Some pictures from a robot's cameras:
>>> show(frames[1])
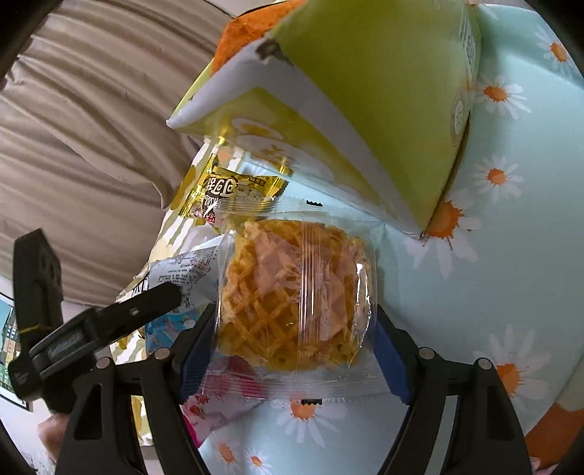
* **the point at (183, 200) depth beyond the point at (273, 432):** 87.9 cm
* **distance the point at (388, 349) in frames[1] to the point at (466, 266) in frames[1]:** 7.3 cm
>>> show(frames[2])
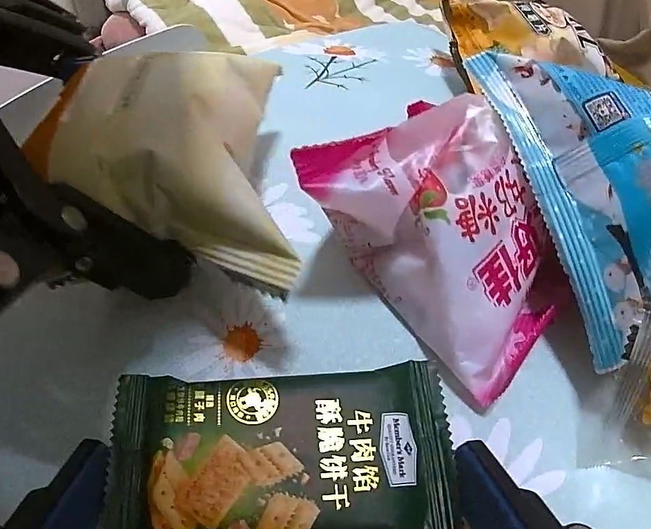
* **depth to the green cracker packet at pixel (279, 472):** 9.7 cm
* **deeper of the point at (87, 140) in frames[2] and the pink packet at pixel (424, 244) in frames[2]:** The pink packet at pixel (424, 244) in frames[2]
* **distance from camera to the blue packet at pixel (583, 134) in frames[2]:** 11.5 cm
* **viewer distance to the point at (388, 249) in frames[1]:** 13.6 cm
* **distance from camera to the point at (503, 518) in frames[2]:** 7.2 cm
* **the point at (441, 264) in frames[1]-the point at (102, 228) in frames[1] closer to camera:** The point at (441, 264) in frames[1]
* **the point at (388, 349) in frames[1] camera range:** 8.0 cm
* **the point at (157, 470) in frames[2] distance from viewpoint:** 9.4 cm
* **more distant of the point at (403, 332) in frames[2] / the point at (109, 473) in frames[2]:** The point at (403, 332) in frames[2]
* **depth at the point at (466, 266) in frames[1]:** 10.2 cm
